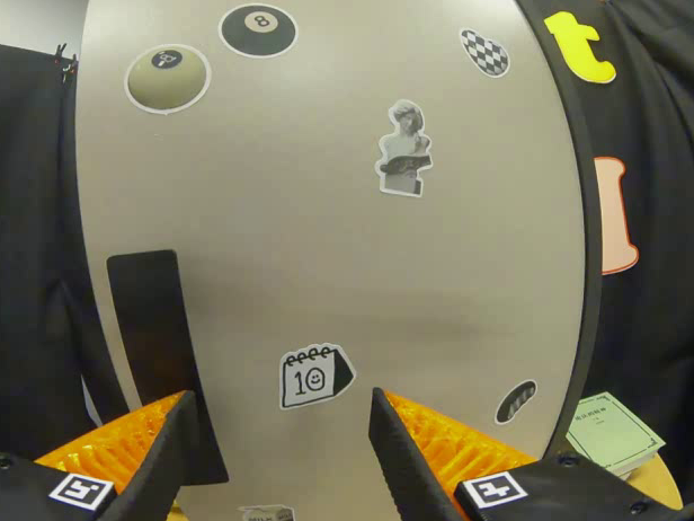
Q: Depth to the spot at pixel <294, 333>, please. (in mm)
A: 178 mm.
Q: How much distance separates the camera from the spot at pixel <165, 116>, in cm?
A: 14.6 cm.
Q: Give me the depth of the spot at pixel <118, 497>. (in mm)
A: 59 mm.
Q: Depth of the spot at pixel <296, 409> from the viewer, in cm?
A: 18.3 cm.
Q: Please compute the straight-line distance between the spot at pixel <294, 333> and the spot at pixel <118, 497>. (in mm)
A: 126 mm.
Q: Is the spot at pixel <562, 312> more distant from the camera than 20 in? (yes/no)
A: No.
